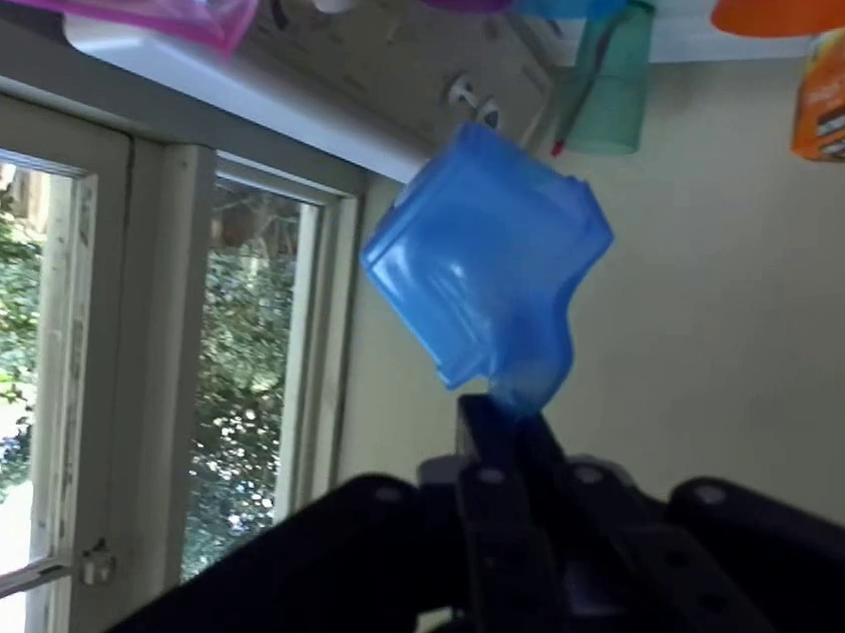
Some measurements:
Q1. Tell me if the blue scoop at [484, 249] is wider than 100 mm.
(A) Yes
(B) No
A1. B

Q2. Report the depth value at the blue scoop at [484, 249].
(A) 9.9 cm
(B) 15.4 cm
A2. B

